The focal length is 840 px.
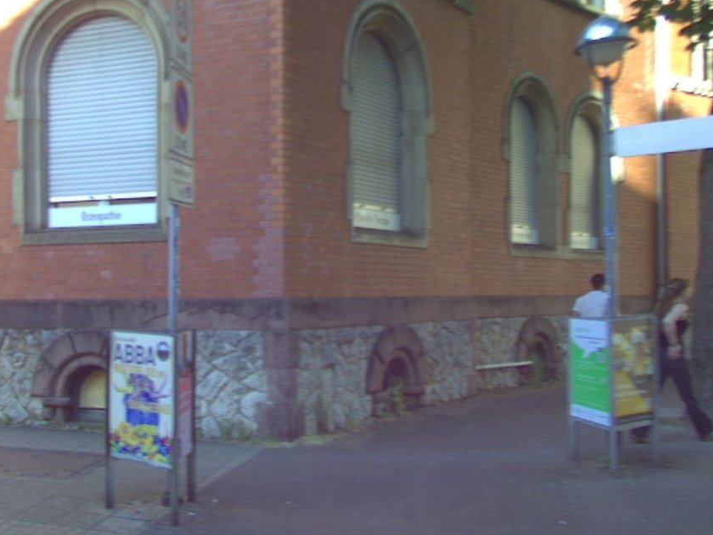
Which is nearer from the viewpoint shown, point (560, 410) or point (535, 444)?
point (535, 444)

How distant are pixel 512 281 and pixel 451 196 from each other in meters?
2.37

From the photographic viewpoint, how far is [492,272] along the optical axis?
12.8 metres

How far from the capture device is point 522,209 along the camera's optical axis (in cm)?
1413

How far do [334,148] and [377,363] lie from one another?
91.6 inches

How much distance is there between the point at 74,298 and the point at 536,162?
850 centimetres

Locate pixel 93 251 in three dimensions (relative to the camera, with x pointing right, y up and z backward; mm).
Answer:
(-2775, 175, -8637)

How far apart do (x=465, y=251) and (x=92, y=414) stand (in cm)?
546

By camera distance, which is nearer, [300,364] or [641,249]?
[300,364]

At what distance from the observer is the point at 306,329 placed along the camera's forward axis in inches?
328

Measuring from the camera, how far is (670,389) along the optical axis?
25.6 feet

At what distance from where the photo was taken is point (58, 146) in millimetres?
8997

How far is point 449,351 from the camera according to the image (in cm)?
1108

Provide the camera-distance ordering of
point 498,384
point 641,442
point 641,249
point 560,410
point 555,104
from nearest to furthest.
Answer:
point 641,442 < point 560,410 < point 498,384 < point 555,104 < point 641,249

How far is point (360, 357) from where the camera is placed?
924cm

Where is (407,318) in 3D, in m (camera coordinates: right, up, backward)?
(0.56, -0.58, -10.19)

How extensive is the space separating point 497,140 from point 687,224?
5.95 meters

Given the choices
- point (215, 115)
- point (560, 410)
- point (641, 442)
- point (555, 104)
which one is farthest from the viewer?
point (555, 104)

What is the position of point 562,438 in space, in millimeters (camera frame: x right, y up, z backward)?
(1981, -1655, -8944)

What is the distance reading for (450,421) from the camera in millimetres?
9841

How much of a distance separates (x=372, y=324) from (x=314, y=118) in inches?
90.0

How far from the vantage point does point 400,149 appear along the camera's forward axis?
10.8 meters

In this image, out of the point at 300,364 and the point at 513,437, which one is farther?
the point at 513,437
